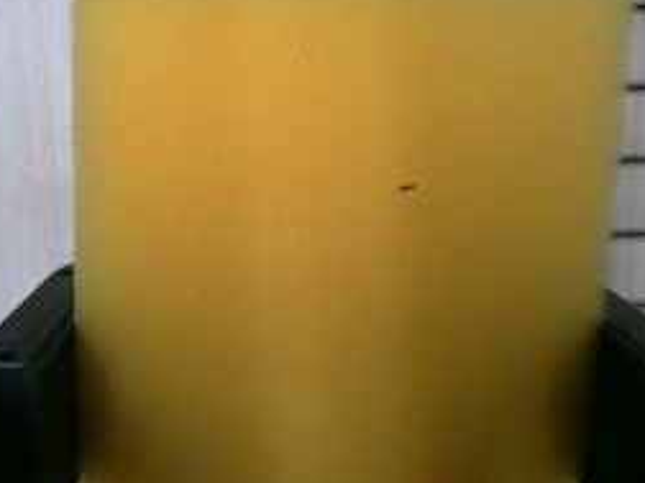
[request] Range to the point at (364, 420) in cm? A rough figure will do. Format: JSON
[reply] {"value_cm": 7}
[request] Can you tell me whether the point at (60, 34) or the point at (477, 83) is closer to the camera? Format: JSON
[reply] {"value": "point at (477, 83)"}
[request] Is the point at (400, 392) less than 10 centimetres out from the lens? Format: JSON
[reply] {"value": true}
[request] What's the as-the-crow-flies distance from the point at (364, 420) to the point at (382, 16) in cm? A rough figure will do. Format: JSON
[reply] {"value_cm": 5}
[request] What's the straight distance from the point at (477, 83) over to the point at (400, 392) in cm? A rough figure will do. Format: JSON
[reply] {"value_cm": 4}
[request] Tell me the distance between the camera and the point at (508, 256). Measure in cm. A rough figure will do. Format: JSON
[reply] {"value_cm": 7}
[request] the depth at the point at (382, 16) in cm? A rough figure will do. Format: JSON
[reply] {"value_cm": 6}
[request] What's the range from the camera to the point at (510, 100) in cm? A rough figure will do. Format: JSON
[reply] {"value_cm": 7}
